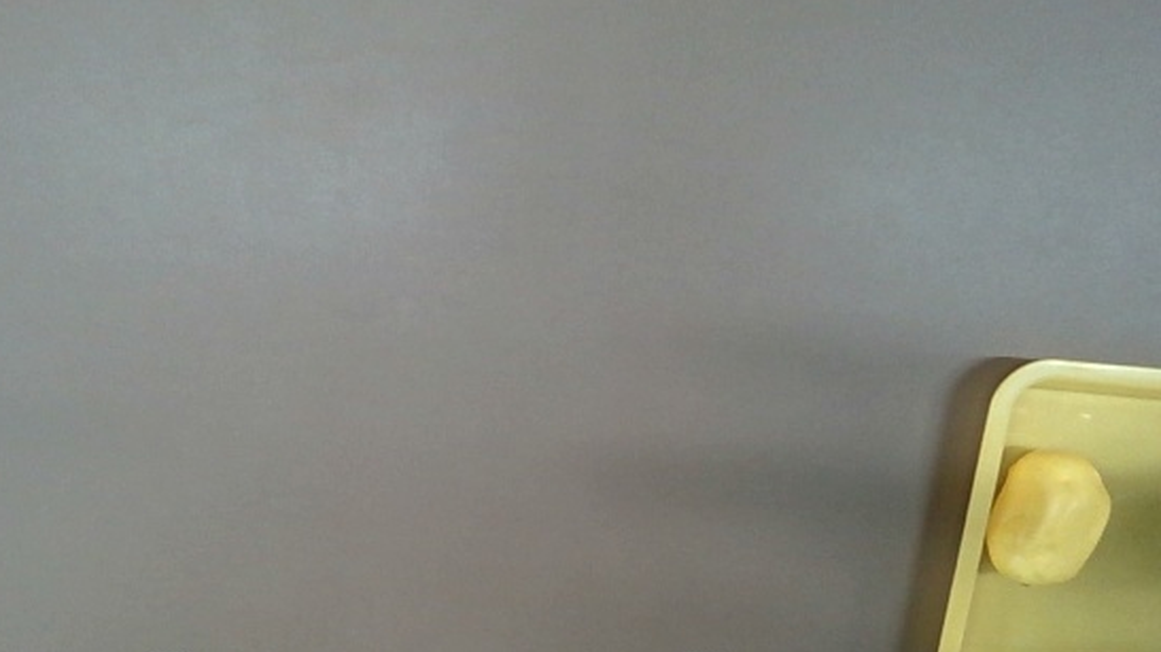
The real-world distance between the tray at (968, 606) and the potato at (1047, 517) is approximately 8 centimeters.
